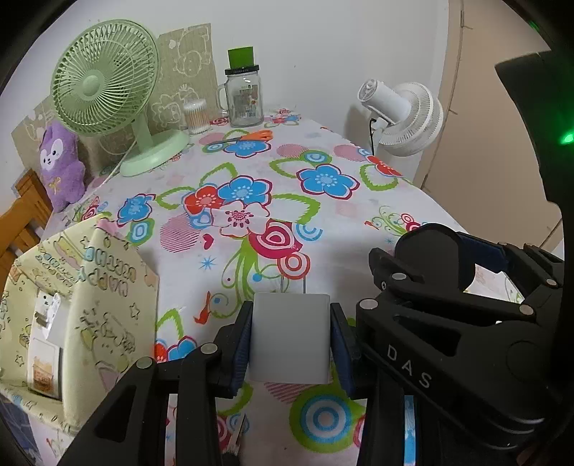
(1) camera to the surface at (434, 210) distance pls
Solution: Its depth is about 25.1 centimeters.
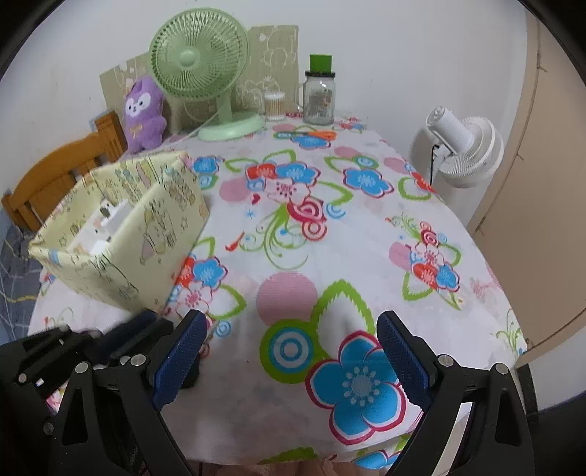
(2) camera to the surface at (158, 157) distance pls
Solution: Its depth is about 20.9 centimeters.
